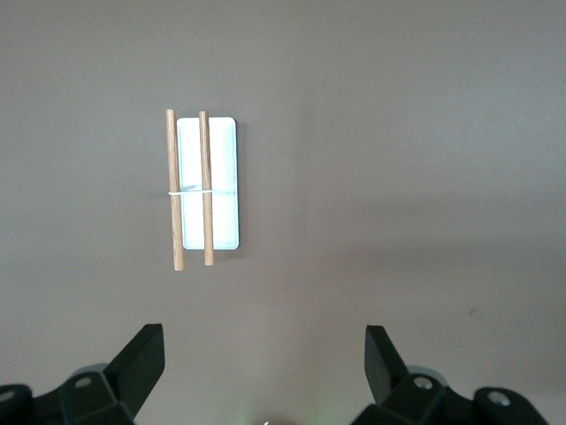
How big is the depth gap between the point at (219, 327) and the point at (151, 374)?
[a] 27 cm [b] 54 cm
b
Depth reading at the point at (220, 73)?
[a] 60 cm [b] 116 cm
a
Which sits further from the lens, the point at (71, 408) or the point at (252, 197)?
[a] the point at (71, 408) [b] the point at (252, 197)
b
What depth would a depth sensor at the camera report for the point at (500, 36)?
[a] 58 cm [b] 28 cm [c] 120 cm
a
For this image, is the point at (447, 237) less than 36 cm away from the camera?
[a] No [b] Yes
a
